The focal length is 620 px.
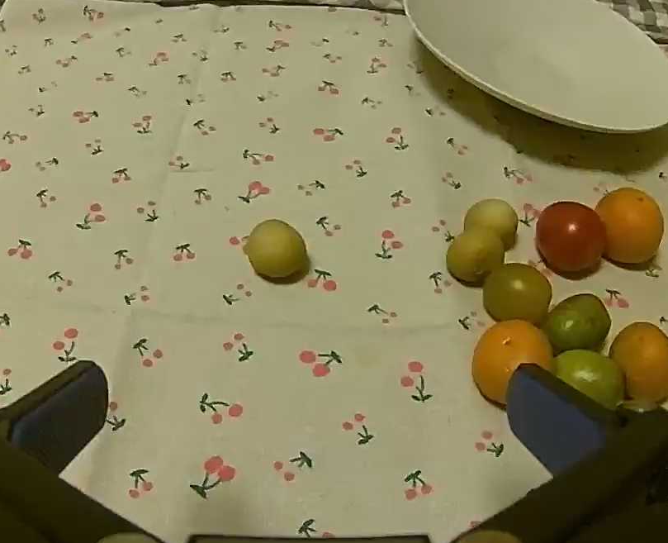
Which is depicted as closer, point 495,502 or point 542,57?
point 495,502

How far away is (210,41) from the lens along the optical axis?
412mm

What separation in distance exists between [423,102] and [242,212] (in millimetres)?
143

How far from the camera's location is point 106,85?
369 millimetres

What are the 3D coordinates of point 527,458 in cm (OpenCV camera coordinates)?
(7.7, 7.5, 22.9)

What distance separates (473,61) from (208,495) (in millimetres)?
322

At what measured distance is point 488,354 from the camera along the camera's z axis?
9.38 inches

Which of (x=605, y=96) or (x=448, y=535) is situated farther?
(x=605, y=96)

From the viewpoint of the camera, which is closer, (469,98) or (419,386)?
(419,386)

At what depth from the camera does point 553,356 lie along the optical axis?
0.257 meters

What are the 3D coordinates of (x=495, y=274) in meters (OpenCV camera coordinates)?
(0.072, 0.002, 0.269)

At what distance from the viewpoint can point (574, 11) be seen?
438 millimetres

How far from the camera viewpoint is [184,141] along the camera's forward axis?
1.107ft

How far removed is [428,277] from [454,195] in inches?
2.33

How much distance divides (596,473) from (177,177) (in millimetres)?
280

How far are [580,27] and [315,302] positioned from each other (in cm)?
32.9

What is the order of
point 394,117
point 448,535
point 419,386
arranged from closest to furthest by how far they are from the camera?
point 448,535 < point 419,386 < point 394,117

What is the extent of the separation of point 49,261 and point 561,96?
1.123ft

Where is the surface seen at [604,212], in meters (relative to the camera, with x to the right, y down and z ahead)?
(0.141, -0.029, 0.299)

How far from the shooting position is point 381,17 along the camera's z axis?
1.464 ft

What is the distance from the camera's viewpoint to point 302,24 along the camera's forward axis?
43.5cm

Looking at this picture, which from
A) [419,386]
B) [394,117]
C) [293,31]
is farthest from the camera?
[293,31]

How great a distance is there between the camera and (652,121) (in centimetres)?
34.7
